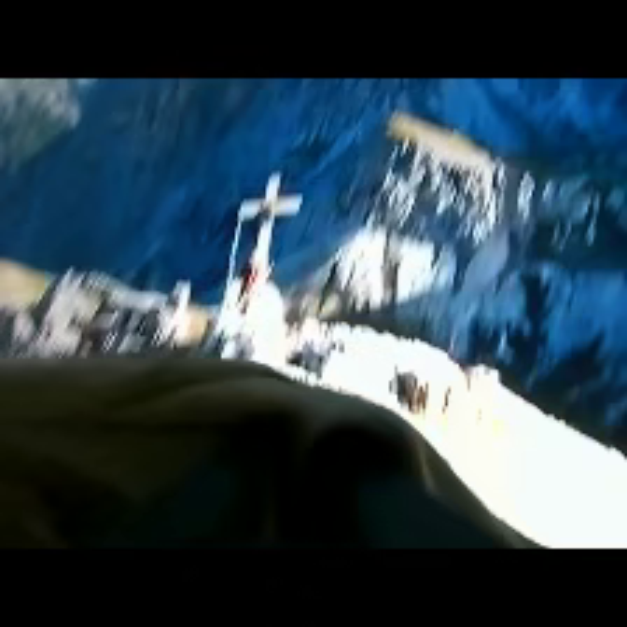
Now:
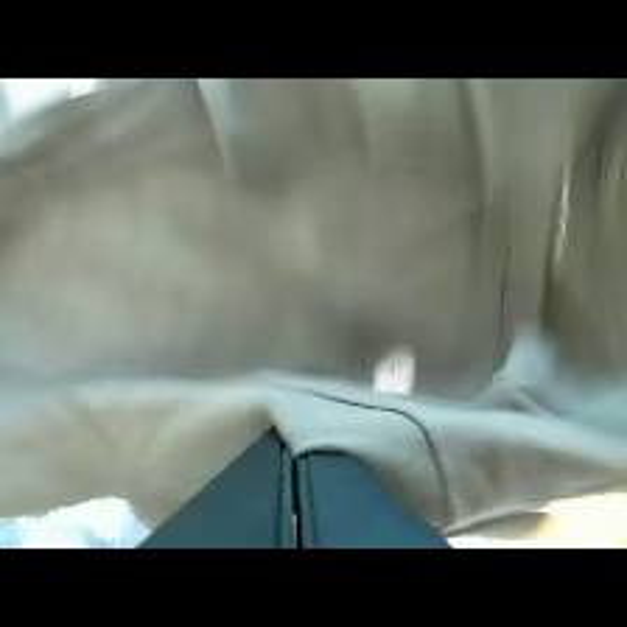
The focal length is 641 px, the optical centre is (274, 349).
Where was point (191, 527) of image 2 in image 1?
on the gripper
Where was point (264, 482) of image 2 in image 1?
on the gripper
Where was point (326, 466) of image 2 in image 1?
on the gripper
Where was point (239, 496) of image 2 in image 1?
on the gripper
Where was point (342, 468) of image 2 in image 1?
on the gripper
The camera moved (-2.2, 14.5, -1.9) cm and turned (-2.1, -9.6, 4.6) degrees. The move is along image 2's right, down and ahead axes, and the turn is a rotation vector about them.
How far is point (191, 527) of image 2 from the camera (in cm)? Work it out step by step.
In image 1: it moves with the camera, so can't triangulate
Depth: about 10.6 cm
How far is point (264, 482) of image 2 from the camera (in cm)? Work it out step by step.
In image 1: it moves with the camera, so can't triangulate
Depth: about 12.6 cm
